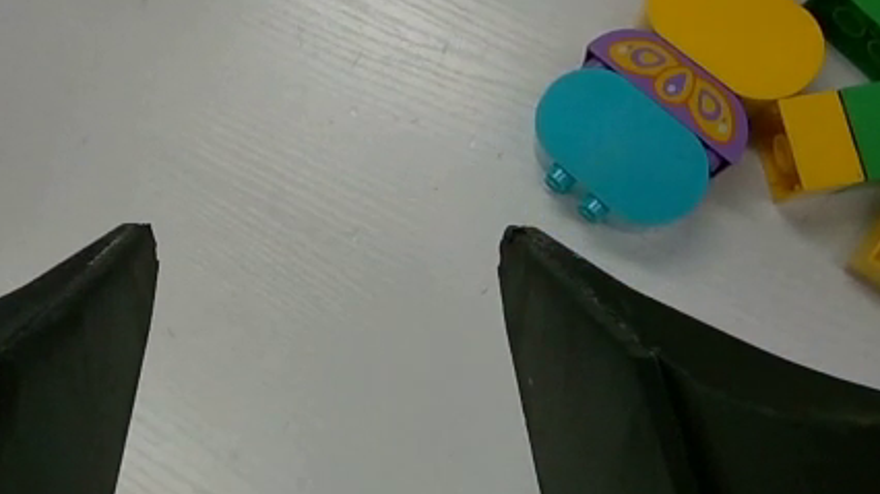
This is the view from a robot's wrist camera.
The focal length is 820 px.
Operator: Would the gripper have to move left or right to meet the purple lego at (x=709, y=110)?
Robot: I'm going with right.
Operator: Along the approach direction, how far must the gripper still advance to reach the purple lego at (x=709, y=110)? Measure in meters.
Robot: 0.102 meters more.
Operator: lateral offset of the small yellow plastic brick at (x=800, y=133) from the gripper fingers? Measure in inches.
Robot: Looks like 6.1 inches to the right.
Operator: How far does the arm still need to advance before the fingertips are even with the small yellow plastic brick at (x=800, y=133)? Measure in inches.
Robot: Approx. 3.6 inches.
